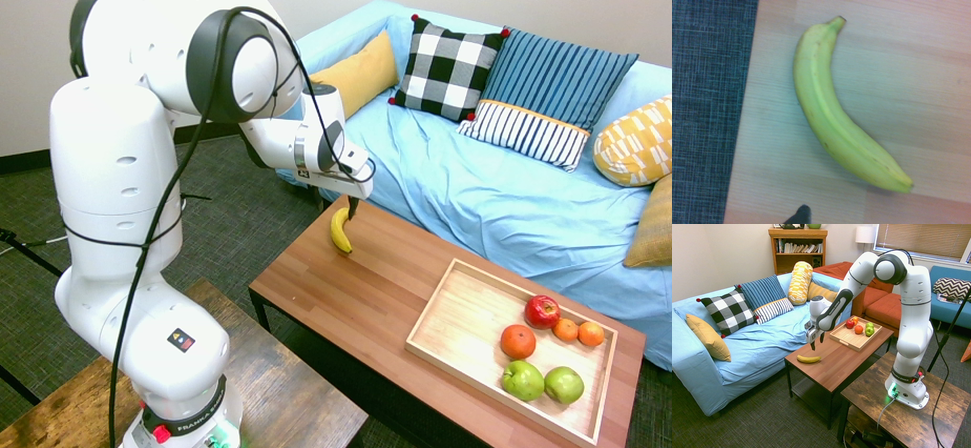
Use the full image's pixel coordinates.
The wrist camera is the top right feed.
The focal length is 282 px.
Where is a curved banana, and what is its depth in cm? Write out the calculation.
Location: (835, 121)
Endpoints: (808, 28), (873, 185)
Apparent size = √((873 − 808)² + (185 − 28)²) = 170 px
Physical size ≈ 15.3 cm
Depth = focal length × physical size ÷ apparent size = 282 × 15.3 ÷ 170 = 25.4 cm
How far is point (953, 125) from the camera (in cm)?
27.8
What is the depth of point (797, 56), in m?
0.257
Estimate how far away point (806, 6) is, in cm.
29.1
